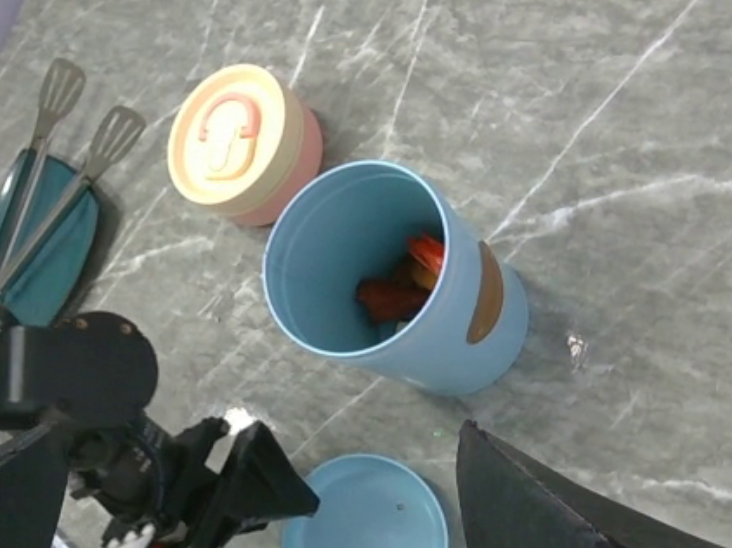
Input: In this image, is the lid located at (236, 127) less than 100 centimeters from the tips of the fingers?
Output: Yes
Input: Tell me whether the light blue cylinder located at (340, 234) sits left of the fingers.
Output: No
